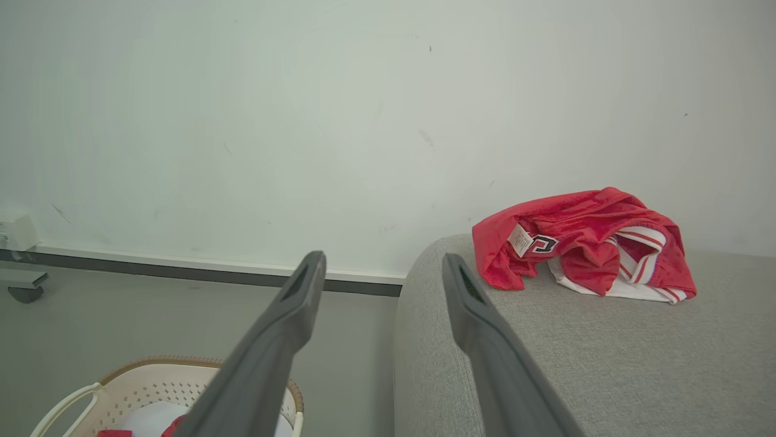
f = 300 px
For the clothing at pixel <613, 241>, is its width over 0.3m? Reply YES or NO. NO
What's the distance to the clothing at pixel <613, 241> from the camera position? 0.305m
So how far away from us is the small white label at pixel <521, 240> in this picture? 0.318m
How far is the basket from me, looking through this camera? 0.452m
